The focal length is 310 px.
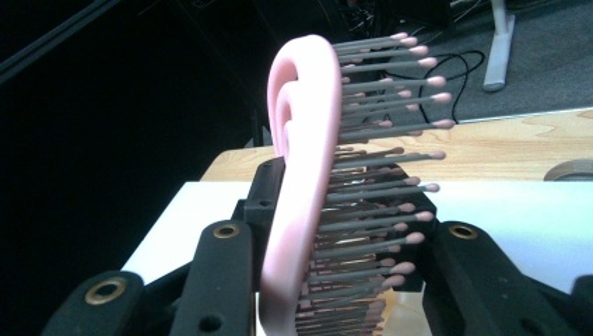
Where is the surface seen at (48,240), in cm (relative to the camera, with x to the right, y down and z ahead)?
(-75.3, 22.1, 91.8)

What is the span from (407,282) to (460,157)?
10.63 inches

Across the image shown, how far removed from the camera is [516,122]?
30.1 cm

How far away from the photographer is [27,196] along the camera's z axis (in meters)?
0.88

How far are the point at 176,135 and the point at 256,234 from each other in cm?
126.3

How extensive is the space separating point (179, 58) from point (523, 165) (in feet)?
4.13

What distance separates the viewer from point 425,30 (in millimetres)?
1703

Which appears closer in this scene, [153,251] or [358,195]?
[358,195]

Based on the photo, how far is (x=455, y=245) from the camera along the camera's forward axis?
0.222 ft

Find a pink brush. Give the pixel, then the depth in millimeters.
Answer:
(308, 174), 59 millimeters

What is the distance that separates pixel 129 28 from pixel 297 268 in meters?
1.29

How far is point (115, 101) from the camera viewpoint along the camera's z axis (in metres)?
1.06

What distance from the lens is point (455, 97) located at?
1253 mm

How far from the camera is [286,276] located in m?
0.06

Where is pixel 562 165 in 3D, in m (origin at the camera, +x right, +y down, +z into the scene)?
(0.222, -0.001, 0.251)

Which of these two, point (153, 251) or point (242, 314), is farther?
point (153, 251)

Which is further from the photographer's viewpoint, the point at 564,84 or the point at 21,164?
the point at 564,84

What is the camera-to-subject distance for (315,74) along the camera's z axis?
6.1 centimetres
